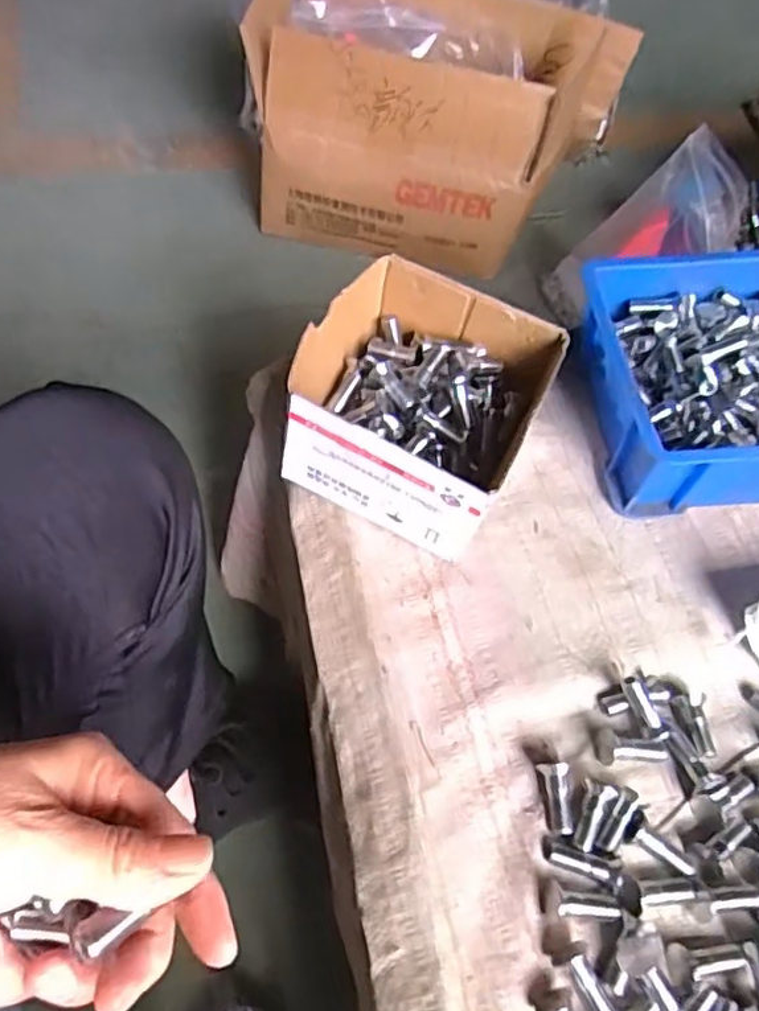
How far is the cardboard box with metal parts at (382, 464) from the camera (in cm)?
49.3
